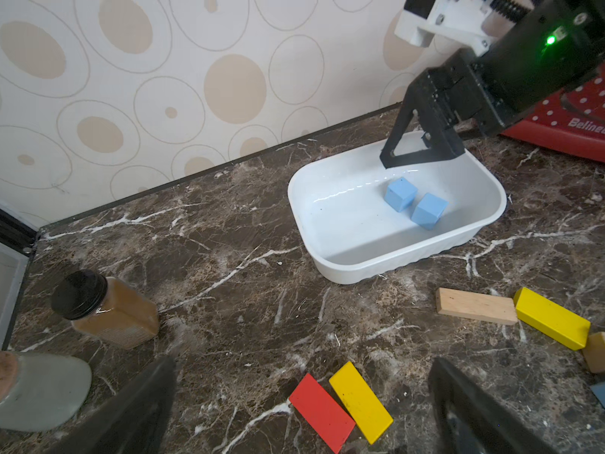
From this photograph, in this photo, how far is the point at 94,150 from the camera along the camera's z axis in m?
0.412

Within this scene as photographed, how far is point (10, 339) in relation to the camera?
341 mm

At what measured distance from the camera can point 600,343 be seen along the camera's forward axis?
0.237 metres

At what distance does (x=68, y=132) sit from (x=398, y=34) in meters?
0.471

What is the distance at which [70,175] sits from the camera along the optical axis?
42.4cm

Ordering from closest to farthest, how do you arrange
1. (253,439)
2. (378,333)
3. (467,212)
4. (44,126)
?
(253,439) → (378,333) → (467,212) → (44,126)

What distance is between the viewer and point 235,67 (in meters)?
0.407

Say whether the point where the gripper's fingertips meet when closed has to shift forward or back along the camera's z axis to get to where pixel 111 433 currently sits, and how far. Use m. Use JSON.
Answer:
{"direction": "back", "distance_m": 0.032}

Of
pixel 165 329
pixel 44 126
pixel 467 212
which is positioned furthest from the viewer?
pixel 44 126

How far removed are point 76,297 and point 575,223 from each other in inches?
22.83

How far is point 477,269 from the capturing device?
1.031ft

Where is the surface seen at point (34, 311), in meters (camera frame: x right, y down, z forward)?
(-0.367, 0.108, 0.349)

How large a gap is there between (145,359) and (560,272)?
50.0 centimetres

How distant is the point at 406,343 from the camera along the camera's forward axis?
0.911 feet

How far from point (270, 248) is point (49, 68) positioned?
0.361m

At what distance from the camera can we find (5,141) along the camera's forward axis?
36.4cm

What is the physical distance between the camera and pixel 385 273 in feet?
1.066

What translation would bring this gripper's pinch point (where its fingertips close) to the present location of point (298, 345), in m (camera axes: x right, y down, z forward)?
(-0.005, 0.076, 0.193)

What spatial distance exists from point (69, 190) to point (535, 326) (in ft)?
2.271

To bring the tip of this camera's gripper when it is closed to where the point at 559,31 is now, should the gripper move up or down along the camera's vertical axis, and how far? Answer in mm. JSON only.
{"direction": "up", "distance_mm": 167}

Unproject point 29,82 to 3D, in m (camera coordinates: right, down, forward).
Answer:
(-0.357, -0.177, 0.331)

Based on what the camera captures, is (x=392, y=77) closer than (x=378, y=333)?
No

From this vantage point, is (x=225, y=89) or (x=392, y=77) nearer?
(x=225, y=89)

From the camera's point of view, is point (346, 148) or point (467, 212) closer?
point (467, 212)

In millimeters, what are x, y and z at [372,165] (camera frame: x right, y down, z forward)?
(107, -89, 390)

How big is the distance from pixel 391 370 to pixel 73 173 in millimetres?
550

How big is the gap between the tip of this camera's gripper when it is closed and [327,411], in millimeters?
184
